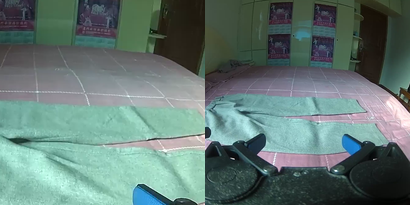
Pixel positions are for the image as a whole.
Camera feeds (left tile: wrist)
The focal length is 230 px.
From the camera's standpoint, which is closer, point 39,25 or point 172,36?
point 39,25

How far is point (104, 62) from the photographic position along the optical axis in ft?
3.911

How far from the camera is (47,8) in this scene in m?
1.890

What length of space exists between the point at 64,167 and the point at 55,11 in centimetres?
182.1

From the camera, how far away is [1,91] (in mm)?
679

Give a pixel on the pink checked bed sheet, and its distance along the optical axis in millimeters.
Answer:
[46,78], 833 millimeters

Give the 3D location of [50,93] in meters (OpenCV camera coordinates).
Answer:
(-0.161, -0.028, 0.712)

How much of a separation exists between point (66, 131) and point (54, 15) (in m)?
1.690

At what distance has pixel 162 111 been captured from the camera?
74.0 cm

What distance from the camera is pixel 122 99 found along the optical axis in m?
0.761

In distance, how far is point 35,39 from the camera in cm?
197.1

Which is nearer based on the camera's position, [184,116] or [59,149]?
[59,149]

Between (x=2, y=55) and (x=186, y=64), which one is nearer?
(x=2, y=55)

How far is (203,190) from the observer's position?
412mm

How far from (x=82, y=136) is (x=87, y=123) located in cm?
8.7

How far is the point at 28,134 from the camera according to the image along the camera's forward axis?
1.511 feet

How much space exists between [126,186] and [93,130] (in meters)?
0.202

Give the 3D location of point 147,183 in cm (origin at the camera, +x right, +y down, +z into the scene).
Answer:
(9.0, 14.9, 41.2)
